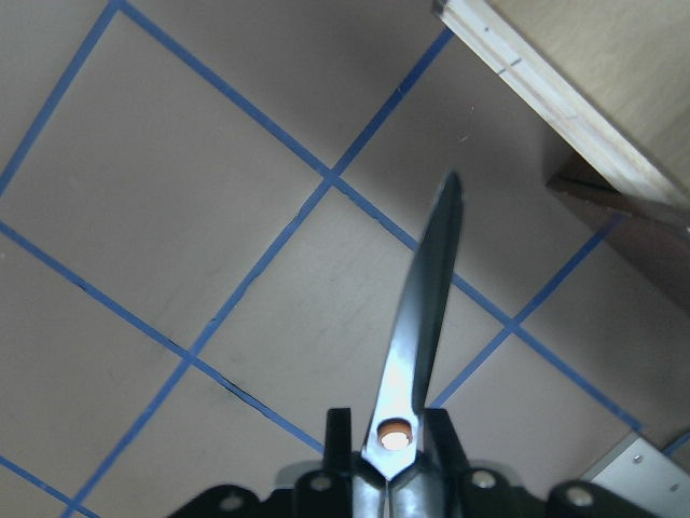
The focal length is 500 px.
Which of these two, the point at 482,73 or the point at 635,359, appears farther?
the point at 635,359

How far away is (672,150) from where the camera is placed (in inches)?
13.47

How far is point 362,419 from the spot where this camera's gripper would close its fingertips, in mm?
403

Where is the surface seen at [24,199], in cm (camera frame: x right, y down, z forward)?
(-31.4, -5.7, 48.0)

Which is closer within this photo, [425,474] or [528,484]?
[425,474]

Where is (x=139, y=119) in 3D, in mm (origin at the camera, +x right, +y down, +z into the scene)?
(-194, -128, 460)

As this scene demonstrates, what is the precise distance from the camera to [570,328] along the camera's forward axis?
517 mm

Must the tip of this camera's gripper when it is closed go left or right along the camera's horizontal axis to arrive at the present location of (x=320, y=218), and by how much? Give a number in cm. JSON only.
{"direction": "left", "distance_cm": 4.0}

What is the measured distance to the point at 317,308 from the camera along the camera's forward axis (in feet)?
1.67

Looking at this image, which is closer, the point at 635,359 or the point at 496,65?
the point at 496,65

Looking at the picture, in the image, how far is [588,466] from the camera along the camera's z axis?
562mm

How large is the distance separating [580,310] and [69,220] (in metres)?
0.52

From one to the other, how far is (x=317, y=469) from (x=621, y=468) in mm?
567

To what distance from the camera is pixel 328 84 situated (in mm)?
452

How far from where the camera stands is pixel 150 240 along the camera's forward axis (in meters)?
0.49

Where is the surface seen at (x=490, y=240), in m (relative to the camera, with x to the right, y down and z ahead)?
(0.138, -0.018, 0.491)

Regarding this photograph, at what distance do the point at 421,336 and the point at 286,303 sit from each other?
385mm

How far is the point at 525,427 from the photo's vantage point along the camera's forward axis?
1.800 ft

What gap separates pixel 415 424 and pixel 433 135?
362mm

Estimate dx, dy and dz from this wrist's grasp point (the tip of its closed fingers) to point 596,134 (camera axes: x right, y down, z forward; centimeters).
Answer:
(13.8, -13.4, 14.2)

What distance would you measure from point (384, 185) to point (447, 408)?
253 mm

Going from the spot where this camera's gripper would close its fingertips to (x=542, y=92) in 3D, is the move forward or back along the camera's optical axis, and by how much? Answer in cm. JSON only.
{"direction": "forward", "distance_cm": 15.4}

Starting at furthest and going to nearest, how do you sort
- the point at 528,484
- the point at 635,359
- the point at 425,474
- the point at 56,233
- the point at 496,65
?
1. the point at 528,484
2. the point at 635,359
3. the point at 56,233
4. the point at 496,65
5. the point at 425,474

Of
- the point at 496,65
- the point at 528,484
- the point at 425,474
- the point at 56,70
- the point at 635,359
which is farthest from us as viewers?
the point at 528,484

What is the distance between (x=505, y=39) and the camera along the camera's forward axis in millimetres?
293

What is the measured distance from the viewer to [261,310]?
511 millimetres

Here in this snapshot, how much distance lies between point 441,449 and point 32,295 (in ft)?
1.68
